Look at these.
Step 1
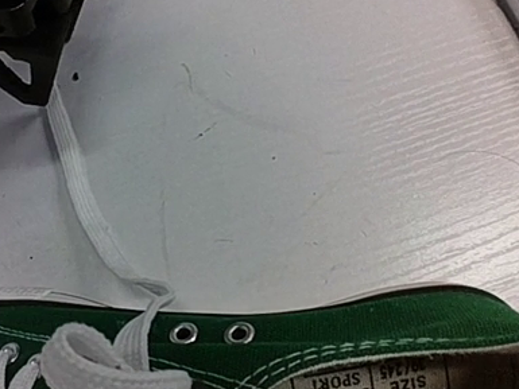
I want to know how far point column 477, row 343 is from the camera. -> 0.096 metres
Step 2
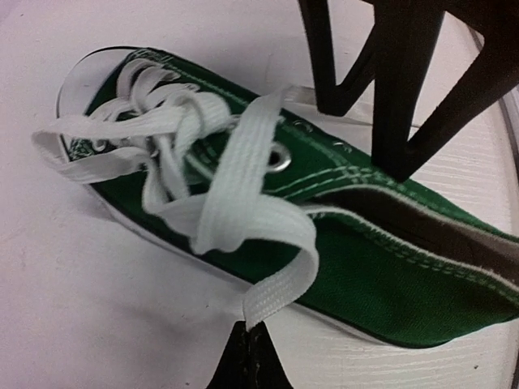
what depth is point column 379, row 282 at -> 0.082 metres
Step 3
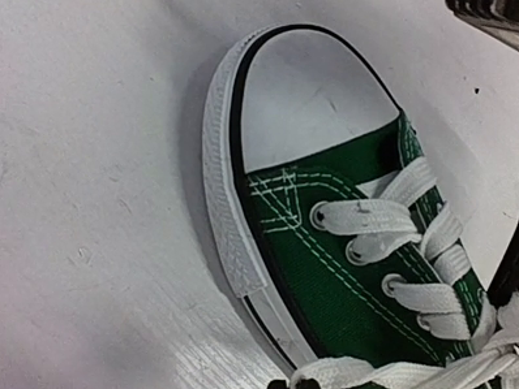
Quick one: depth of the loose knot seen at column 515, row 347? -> 0.116 metres
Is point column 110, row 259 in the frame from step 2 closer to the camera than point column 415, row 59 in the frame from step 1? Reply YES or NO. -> YES
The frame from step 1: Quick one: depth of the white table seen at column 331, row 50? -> 0.192 metres
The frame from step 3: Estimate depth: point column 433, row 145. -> 0.224 metres
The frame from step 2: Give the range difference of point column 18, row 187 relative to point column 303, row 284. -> 0.081 metres
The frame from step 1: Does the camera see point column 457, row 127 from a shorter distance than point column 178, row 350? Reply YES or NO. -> NO
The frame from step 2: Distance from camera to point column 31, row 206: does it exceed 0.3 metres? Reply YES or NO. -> NO
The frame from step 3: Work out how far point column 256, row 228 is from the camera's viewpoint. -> 0.141 metres
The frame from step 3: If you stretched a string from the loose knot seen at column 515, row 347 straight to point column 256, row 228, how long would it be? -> 0.091 metres
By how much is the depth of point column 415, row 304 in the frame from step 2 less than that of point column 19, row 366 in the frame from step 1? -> 0.048 metres
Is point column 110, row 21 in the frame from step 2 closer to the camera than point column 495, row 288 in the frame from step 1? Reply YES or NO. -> NO
